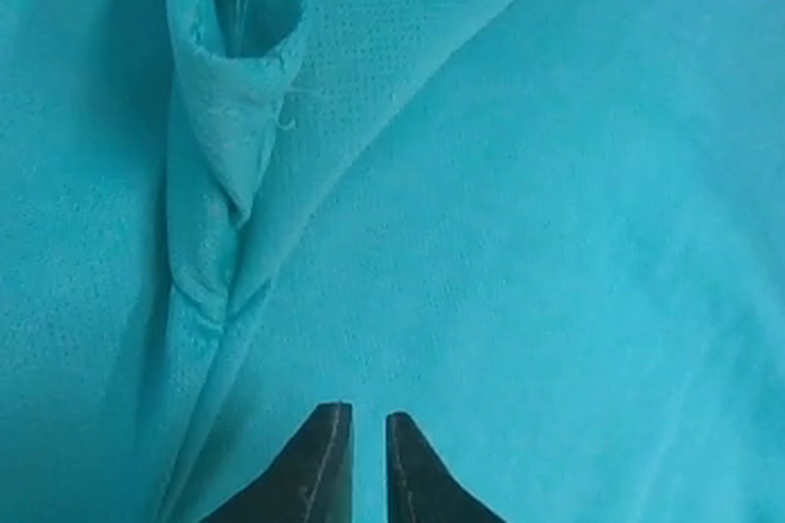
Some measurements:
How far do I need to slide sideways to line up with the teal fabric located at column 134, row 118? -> Left 39 mm
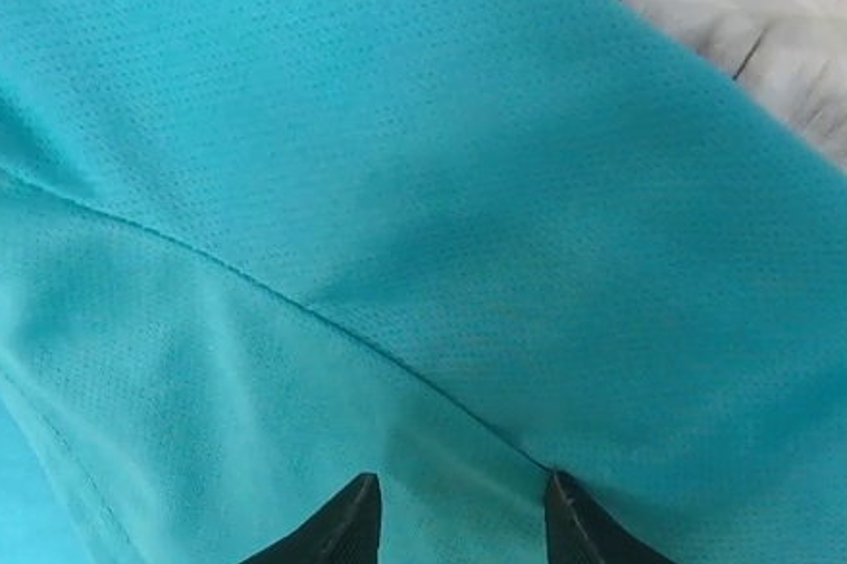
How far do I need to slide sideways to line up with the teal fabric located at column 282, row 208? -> Left 33 mm
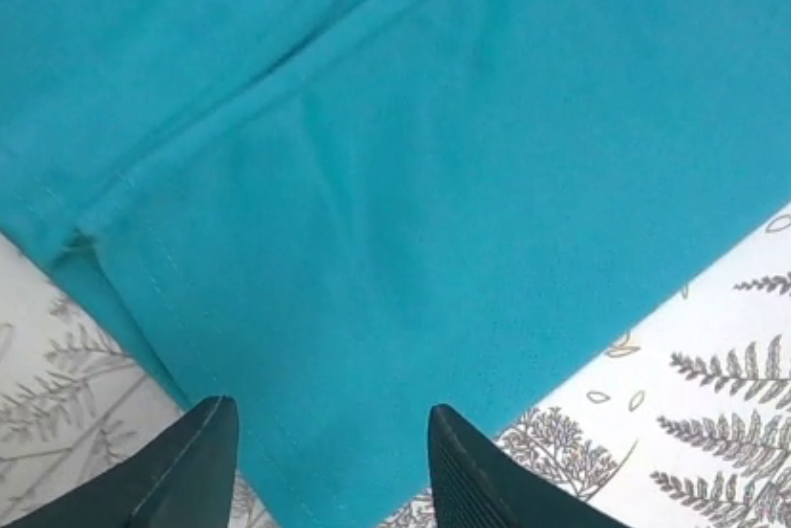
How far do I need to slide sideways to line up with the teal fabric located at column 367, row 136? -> Right 11 mm
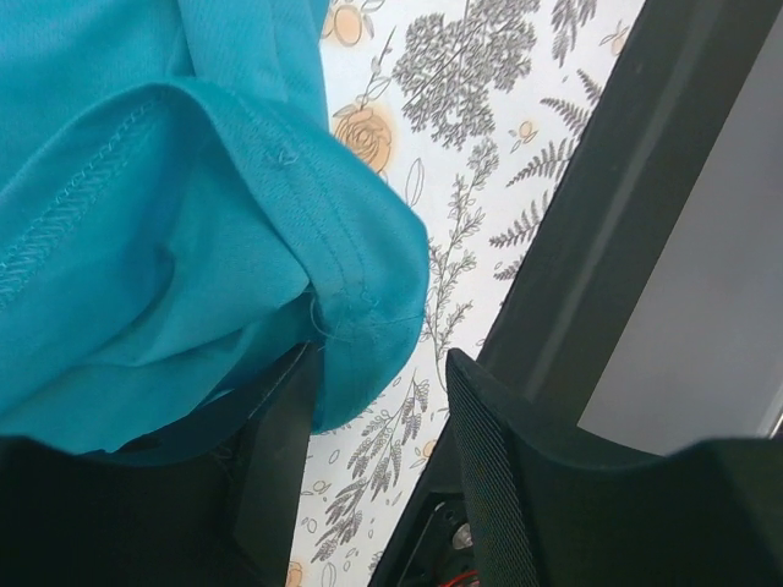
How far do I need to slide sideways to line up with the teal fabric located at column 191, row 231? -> Left 52 mm
